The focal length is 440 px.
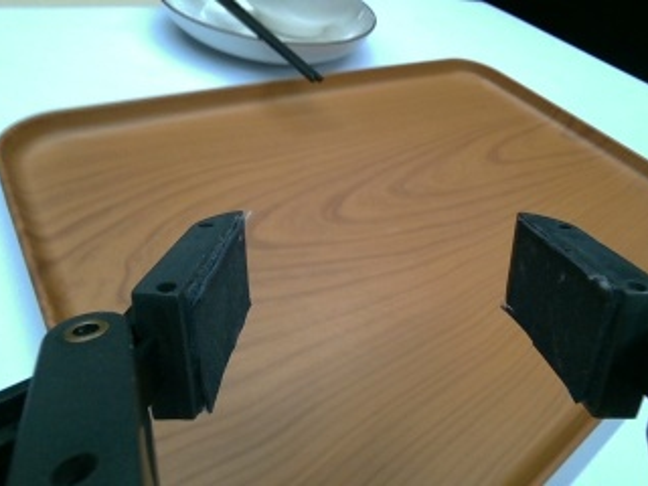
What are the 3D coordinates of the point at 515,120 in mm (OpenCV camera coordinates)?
(157, -101, 351)

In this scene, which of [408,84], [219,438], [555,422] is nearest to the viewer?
[219,438]

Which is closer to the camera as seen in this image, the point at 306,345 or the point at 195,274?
the point at 195,274

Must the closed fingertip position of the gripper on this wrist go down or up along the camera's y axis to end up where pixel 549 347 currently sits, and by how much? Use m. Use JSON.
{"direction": "down", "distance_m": 0.020}

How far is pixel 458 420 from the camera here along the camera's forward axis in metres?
0.159

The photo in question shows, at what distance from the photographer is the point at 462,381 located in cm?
17.1

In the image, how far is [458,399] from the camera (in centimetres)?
16.5

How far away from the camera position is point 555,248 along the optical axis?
0.085 metres

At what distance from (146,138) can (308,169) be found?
3.55 inches

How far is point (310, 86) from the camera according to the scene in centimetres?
31.5

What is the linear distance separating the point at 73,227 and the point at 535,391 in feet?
0.672

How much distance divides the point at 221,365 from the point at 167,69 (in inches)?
11.21

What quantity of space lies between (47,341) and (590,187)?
0.326 metres

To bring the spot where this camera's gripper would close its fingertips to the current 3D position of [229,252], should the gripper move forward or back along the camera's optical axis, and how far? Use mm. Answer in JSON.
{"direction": "back", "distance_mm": 20}

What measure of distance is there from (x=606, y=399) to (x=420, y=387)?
96 mm

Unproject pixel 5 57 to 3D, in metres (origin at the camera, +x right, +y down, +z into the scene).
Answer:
(-0.200, -0.116, 0.287)

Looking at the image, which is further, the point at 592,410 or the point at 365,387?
the point at 365,387

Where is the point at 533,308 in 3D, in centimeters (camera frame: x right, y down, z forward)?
(4.6, 1.4, 9.3)

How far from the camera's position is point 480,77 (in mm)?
397

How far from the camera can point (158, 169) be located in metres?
0.231

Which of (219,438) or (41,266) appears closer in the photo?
(219,438)

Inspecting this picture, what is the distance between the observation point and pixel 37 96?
264mm

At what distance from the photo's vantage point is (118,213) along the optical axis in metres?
0.205

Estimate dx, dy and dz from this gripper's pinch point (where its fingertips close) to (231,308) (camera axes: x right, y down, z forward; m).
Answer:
(-0.035, 0.011, -0.019)

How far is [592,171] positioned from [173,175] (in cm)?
28.9

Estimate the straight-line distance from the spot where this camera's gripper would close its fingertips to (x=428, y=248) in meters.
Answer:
0.117

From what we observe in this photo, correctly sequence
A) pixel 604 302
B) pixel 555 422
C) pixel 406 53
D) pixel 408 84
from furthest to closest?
pixel 406 53 > pixel 408 84 > pixel 555 422 > pixel 604 302
